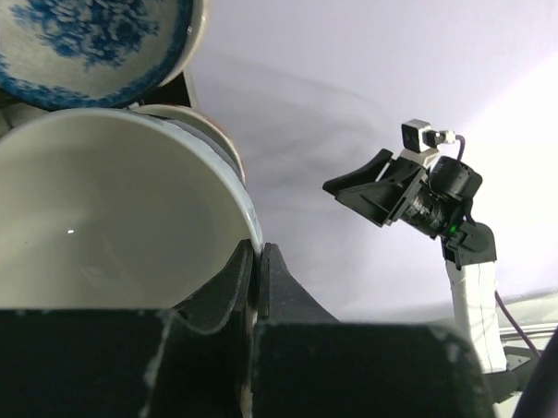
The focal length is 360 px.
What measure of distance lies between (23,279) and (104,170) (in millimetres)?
57

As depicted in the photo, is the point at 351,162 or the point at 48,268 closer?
the point at 48,268

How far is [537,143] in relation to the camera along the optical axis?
2.504 ft

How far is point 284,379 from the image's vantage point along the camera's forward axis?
0.100 ft

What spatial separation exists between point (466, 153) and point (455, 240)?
0.989 feet

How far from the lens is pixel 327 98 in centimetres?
69.8

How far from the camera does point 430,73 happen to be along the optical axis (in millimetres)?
686

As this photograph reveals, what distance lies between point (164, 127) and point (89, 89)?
0.097m

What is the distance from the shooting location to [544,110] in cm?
73.1

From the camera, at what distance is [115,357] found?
0.031m

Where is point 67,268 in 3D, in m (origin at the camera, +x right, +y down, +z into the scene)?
(-0.095, 0.027, 0.161)

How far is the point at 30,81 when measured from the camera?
185 millimetres

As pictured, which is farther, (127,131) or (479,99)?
(479,99)

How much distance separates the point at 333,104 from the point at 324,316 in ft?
2.219

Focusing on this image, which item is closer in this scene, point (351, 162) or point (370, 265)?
point (351, 162)

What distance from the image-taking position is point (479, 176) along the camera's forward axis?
55.7 centimetres

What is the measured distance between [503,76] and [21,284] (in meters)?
0.823

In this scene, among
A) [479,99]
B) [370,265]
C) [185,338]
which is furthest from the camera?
[370,265]

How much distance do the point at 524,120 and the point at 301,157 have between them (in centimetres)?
46.5

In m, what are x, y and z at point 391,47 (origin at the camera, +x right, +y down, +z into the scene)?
(0.207, -0.298, 0.662)

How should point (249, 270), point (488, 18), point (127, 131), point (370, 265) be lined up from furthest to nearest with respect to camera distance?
point (370, 265) → point (488, 18) → point (127, 131) → point (249, 270)

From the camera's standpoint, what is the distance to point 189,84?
24.71 inches

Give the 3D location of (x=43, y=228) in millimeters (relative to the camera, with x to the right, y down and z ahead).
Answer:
(-101, 8, 154)
